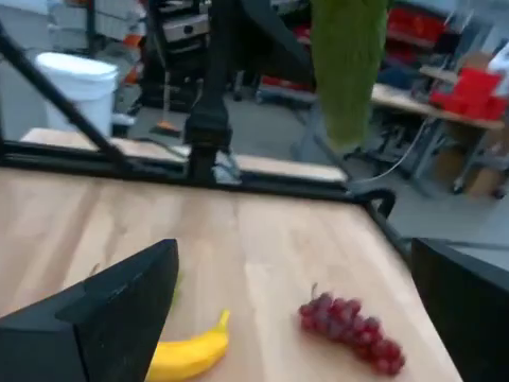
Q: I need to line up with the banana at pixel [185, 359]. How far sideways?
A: left by 85 millimetres
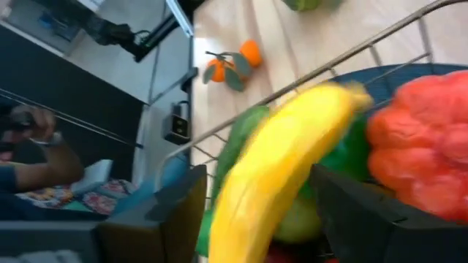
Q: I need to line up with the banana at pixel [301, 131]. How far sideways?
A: right by 21 millimetres
